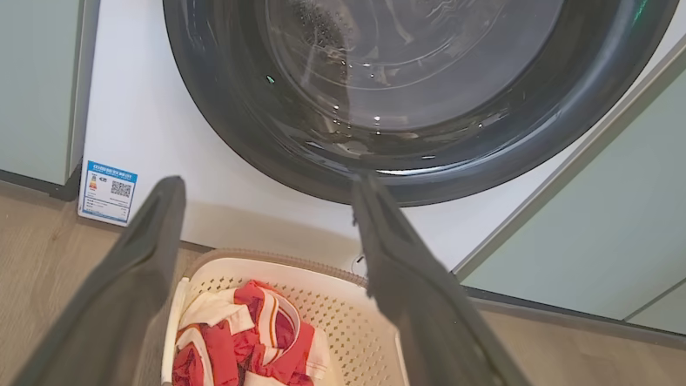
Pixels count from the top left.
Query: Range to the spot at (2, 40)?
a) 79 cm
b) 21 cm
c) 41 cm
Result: c
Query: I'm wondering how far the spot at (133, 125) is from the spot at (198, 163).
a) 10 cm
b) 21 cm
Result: a
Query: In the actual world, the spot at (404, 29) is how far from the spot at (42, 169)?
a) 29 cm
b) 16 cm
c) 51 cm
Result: c
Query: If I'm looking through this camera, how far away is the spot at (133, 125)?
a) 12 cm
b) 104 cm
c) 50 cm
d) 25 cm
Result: c
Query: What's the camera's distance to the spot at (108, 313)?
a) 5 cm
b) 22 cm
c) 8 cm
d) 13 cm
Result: c
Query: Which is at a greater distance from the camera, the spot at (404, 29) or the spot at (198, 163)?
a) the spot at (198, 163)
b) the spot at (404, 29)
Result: a
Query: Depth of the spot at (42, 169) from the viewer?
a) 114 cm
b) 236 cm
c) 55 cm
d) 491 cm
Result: c
